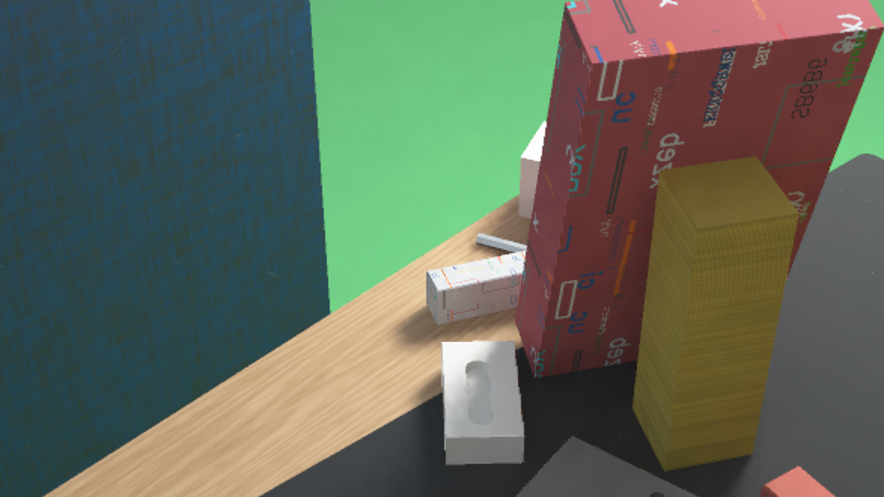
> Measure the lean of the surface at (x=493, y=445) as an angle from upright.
approximately 1 degree
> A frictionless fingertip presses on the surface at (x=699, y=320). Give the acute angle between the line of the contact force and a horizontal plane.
approximately 0 degrees
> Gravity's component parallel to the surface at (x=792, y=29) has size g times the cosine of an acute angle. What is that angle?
approximately 77 degrees
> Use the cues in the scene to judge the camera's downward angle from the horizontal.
approximately 37 degrees
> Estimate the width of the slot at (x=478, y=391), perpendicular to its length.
approximately 13 mm
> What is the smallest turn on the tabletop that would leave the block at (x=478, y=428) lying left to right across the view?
approximately 88 degrees
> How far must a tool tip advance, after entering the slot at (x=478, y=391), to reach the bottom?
approximately 7 mm
